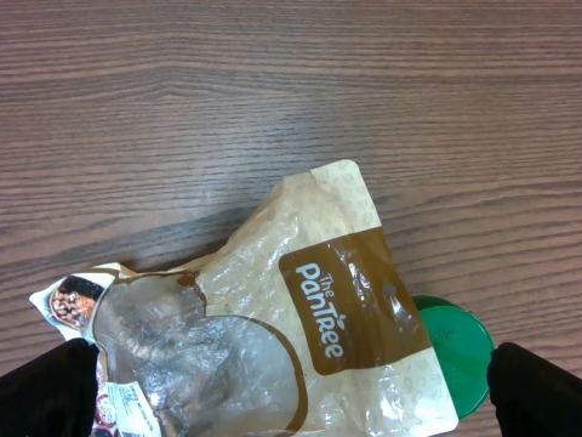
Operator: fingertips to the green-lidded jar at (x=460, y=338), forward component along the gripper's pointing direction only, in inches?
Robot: It's 3.7 in.
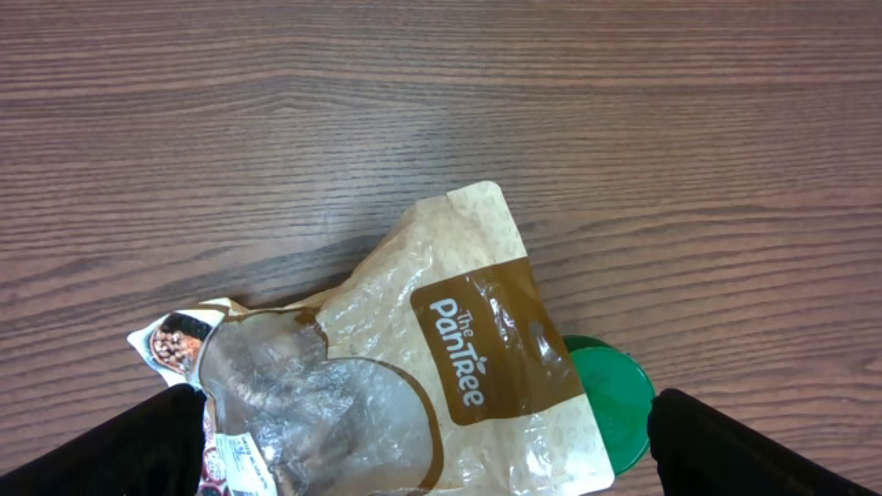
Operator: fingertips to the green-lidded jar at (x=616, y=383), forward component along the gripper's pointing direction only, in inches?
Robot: It's 3.7 in.
